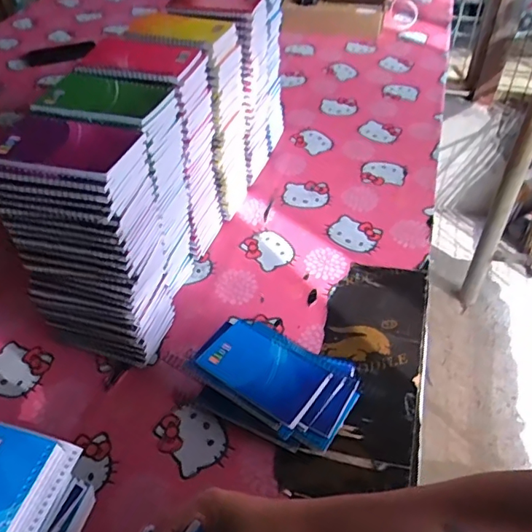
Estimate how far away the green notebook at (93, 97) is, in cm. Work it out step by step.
Endpoints: (30, 108), (174, 96)
Physical span ≈ 15.5 cm
Apparent span = √((174 - 30)² + (108 - 96)²) = 144 px
Focal length ≈ 520 px
Distance = focal length × physical span / apparent span = 520 × 15.5 / 144 = 56.0 cm
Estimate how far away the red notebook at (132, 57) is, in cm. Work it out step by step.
Endpoints: (89, 51), (205, 66)
Physical span ≈ 13.9 cm
Apparent span = √((205 - 89)² + (66 - 51)²) = 117 px
Distance = focal length × physical span / apparent span = 520 × 13.9 / 117 = 61.8 cm
